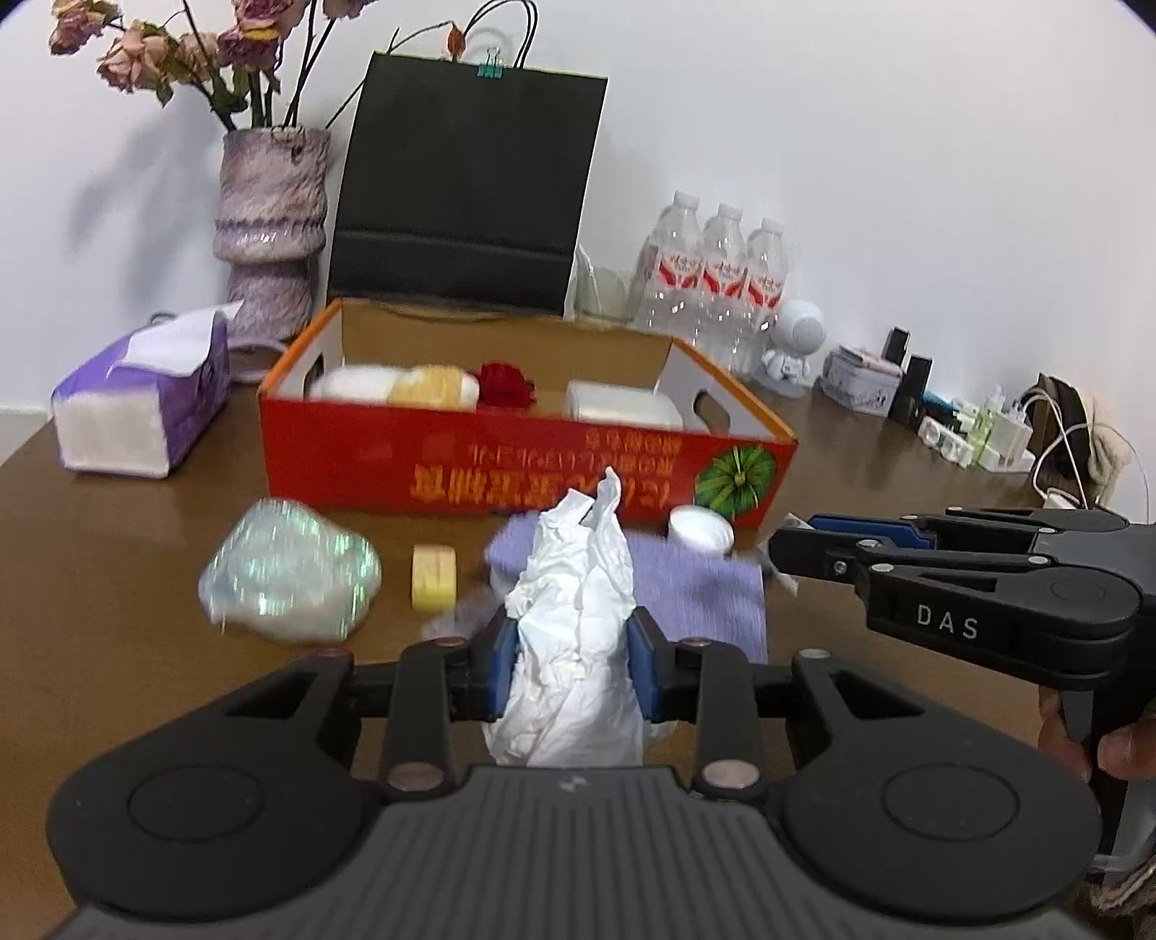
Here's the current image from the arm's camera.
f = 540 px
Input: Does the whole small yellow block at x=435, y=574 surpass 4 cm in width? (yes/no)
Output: no
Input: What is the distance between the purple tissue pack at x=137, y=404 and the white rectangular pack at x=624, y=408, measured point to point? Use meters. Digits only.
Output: 0.343
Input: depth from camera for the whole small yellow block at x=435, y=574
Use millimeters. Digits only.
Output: 250
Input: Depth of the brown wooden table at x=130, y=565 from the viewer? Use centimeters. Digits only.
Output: 21.3
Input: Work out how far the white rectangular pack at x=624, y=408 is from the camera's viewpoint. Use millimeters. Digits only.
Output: 403
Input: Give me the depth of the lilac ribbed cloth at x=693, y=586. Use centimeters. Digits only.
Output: 27.4
